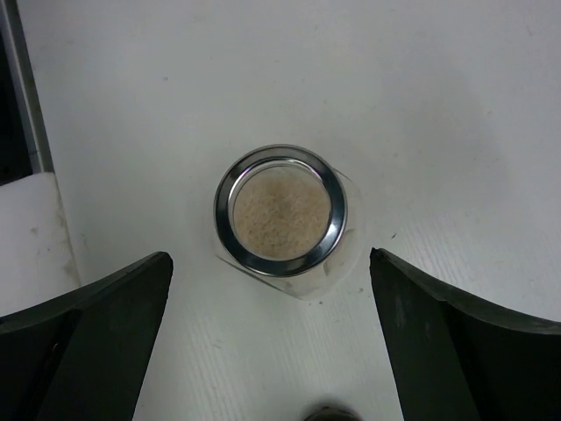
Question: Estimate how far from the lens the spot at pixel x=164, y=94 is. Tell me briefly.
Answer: 29.8 cm or so.

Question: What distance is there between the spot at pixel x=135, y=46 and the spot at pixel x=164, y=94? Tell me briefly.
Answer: Best guess: 5.6 cm.

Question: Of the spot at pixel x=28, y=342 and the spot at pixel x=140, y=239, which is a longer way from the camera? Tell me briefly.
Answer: The spot at pixel x=140, y=239 sits farther back.

